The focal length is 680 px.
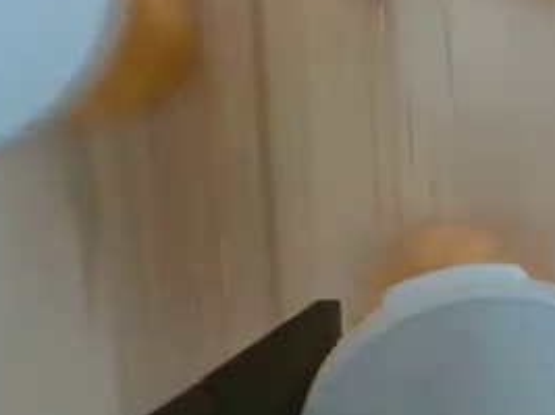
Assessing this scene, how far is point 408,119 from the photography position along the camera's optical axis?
140 mm

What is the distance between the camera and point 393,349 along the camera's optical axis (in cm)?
7.0

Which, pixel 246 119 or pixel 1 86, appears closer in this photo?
pixel 1 86

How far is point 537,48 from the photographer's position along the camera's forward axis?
0.445 feet

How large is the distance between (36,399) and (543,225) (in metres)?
0.116

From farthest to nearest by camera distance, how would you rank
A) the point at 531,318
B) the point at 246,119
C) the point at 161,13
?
the point at 246,119 → the point at 161,13 → the point at 531,318

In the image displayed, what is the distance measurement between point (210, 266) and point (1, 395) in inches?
2.06

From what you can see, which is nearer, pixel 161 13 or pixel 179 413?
pixel 179 413

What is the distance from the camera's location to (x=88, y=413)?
0.155 meters

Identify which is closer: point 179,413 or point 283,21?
point 179,413

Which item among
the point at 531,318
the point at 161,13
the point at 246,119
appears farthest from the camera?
the point at 246,119

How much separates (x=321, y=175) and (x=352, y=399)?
0.253 feet

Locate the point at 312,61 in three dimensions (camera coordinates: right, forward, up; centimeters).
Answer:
(0.8, 13.9, 3.0)

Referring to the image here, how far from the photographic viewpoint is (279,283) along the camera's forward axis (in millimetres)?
148

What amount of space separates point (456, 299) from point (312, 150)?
0.078m

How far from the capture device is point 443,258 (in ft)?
0.473

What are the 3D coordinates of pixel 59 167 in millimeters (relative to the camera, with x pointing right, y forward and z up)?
(-43, 146, 8)

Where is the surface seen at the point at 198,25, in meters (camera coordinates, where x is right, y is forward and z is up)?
(-0.015, 0.140, 0.036)

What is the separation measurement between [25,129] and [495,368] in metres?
0.056

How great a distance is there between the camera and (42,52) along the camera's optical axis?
0.075m

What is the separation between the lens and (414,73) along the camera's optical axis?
0.138 meters

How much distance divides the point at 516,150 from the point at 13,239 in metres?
0.106

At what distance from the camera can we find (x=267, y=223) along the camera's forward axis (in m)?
0.146
